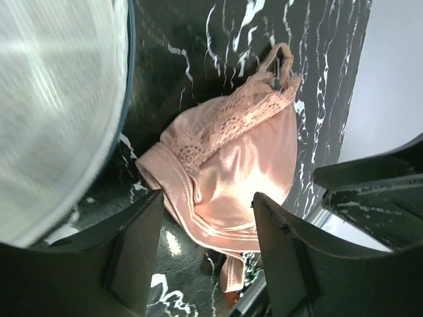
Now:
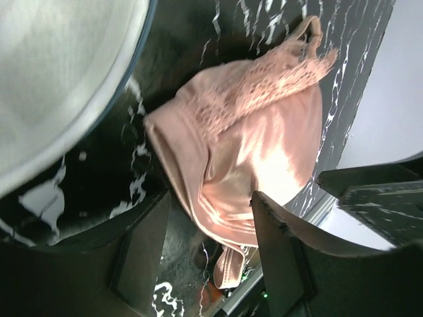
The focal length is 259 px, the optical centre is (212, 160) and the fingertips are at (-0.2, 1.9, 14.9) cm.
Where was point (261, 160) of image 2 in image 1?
[241, 180]
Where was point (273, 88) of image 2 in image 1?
[242, 122]
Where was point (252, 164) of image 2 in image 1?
[234, 185]
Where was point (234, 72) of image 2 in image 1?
[208, 111]
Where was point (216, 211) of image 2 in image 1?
[211, 226]
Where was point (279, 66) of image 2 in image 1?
[246, 102]
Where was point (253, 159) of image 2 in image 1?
[233, 181]
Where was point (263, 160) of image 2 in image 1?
[243, 180]
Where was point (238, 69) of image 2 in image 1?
[212, 107]
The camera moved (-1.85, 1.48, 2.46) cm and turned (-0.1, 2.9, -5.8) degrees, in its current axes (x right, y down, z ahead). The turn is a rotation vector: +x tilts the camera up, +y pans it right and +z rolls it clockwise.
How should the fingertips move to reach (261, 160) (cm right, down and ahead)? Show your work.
Same point in image 1: (241, 180)
Lens distortion: small
With the camera's turn undone = (241, 180) rotated by (0.1, -2.9, 5.8) degrees = (226, 182)
Parallax in x = 226 - 261 = -35 px
Pixels from centre = 226 - 212 = 14 px
Depth = (focal length * move right - pixels from centre * move ahead) / parallax = (259 * (-1.85) - 14 * 2.46) / (-35) = (-479.15 - 34.44) / (-35) = -513.59 / (-35) = 14.7 cm
Right of the camera = (x - centre x) * depth / focal length = (261 - 212) * 14.7 / 259 = 2.8 cm
Down from the camera = (y - centre y) * depth / focal length = (160 - 160) * 14.7 / 259 = 0.0 cm
From the fingertips = (right, down, depth) - fingertips = (2.8, 0.0, 14.7) - (-0.2, 1.9, 14.9) = (3.0, -1.9, -0.2) cm
Would closing now pinch that exact spot? maybe
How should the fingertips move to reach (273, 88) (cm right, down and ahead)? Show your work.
Same point in image 1: (242, 122)
Lens distortion: small
With the camera's turn undone = (242, 122) rotated by (0.1, -2.9, 5.8) degrees = (232, 124)
Parallax in x = 232 - 273 = -41 px
Pixels from centre = 232 - 212 = 20 px
Depth = (focal length * move right - pixels from centre * move ahead) / parallax = (259 * (-1.85) - 20 * 2.46) / (-41) = (-479.15 - 49.2) / (-41) = -528.35 / (-41) = 12.9 cm
Right of the camera = (x - centre x) * depth / focal length = (273 - 212) * 12.9 / 259 = 3.0 cm
Down from the camera = (y - centre y) * depth / focal length = (88 - 160) * 12.9 / 259 = -3.6 cm
From the fingertips = (right, down, depth) - fingertips = (3.0, -3.6, 12.9) - (-0.2, 1.9, 14.9) = (3.2, -5.5, -2.0) cm
Would closing now pinch that exact spot? no
